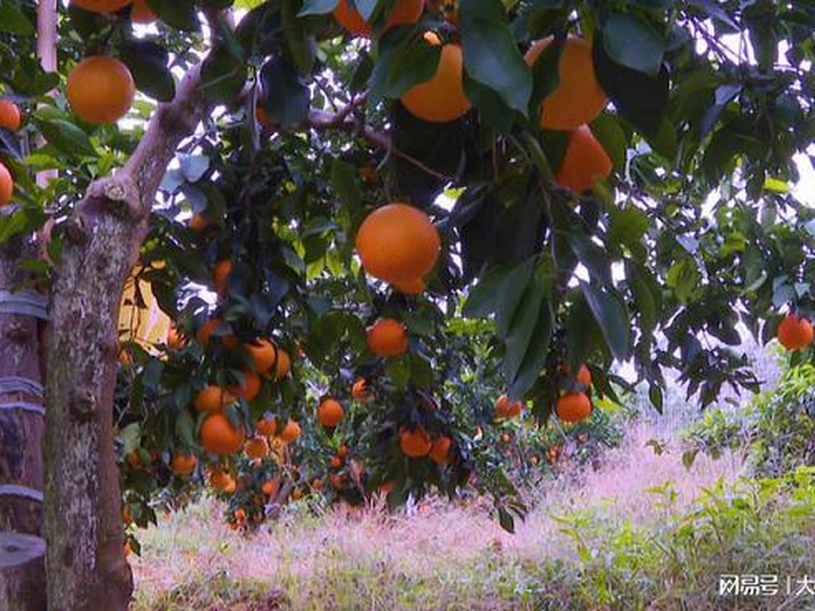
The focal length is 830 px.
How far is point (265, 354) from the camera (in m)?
1.754
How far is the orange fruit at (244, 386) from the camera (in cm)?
173.1
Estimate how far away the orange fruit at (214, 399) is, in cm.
169.5
